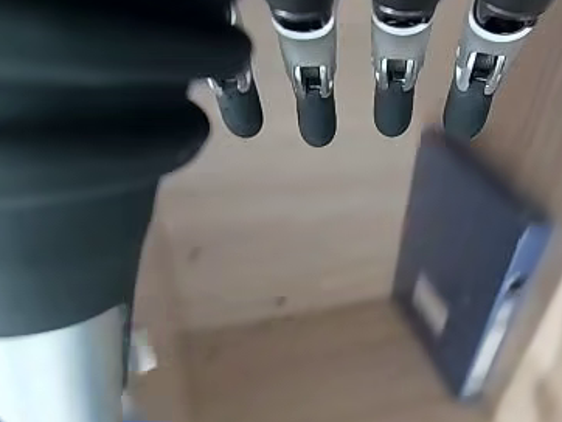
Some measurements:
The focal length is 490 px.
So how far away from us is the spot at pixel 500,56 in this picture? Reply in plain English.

I'd say 0.146 m.

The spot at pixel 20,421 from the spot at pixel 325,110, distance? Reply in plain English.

Roughly 0.135 m.

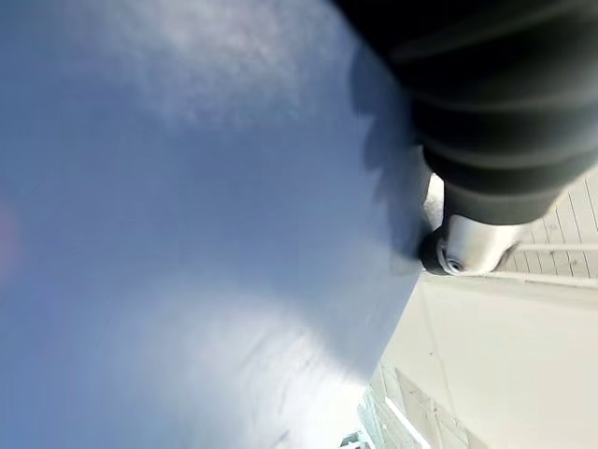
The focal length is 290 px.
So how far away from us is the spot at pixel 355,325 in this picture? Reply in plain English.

I'd say 0.094 m.

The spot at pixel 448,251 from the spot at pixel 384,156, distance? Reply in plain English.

Roughly 0.048 m.

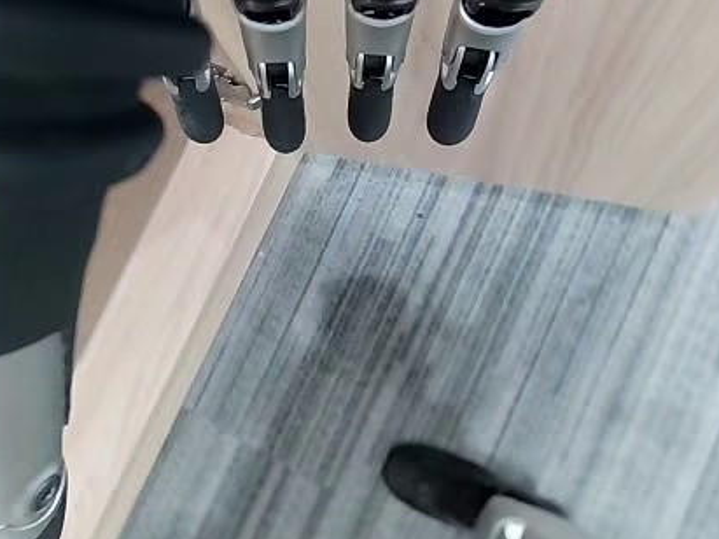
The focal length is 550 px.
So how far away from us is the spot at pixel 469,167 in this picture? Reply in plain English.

I'd say 0.607 m.

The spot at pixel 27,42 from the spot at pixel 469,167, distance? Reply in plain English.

Roughly 0.590 m.

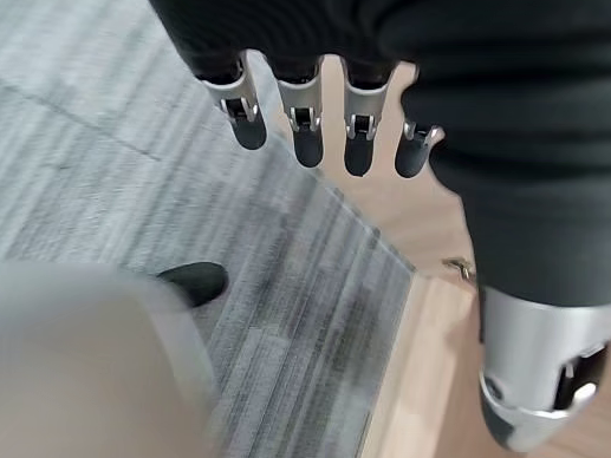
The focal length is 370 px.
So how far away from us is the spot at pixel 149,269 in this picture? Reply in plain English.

I'd say 0.588 m.

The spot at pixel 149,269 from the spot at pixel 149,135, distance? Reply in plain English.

Roughly 0.210 m.

